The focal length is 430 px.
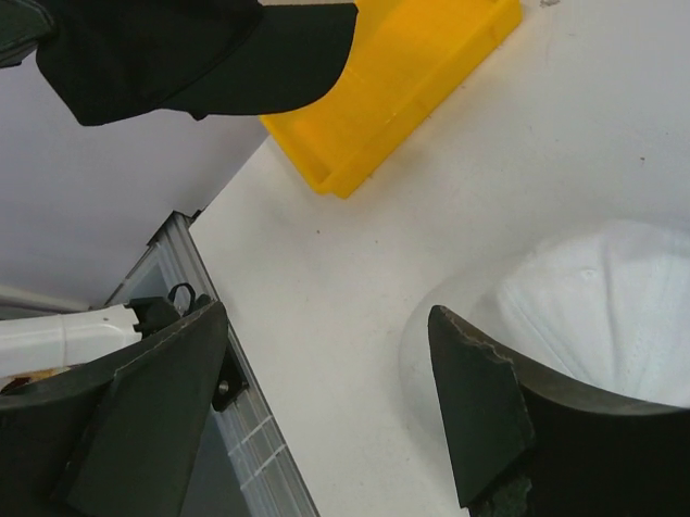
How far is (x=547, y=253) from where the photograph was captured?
23.2 centimetres

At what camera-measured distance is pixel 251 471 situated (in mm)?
578

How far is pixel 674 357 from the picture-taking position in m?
0.17

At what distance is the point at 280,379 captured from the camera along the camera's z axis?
1.973 feet

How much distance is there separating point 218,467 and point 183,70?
1.795 feet

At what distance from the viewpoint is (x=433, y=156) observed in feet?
1.90

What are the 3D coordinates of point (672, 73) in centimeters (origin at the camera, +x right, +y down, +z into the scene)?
(34.5, -19.5, 44.8)

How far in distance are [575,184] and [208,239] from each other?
2.004 feet

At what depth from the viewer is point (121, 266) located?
883mm

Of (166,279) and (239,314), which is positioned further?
(166,279)

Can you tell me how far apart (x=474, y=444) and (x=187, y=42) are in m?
0.29

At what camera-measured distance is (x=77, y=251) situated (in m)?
0.81

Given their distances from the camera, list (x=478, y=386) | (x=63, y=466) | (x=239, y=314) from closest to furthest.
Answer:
(x=63, y=466) < (x=478, y=386) < (x=239, y=314)

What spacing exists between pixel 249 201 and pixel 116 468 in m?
0.71

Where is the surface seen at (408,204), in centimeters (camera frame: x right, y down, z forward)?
(8.5, -7.2, 57.6)

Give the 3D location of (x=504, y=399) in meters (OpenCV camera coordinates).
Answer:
(0.030, 0.026, 0.078)

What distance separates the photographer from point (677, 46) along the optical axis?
1.491 feet

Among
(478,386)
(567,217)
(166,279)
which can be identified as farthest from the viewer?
(166,279)

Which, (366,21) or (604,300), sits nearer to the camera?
(604,300)

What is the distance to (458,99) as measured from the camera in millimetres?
586

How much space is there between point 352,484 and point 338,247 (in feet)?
1.02

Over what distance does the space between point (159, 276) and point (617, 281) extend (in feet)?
2.69

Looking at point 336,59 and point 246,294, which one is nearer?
point 336,59
